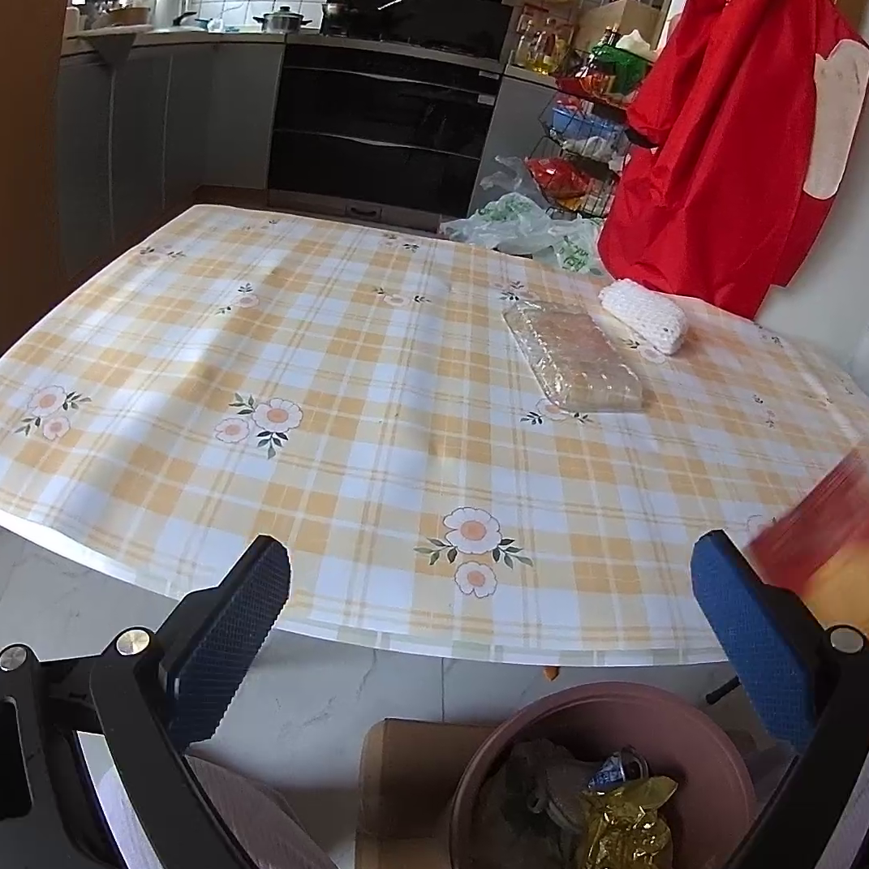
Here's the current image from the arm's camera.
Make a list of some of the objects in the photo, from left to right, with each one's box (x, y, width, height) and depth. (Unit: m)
1. metal cooking pot: [253, 6, 53, 27]; 1.722 m
2. black oven: [269, 39, 231, 184]; 1.802 m
3. clear plastic bag: [440, 157, 166, 119]; 1.358 m
4. clear plastic package: [504, 302, 139, 111]; 0.486 m
5. black wire rack: [527, 91, 103, 127]; 1.447 m
6. white crocheted item: [599, 279, 88, 76]; 0.601 m

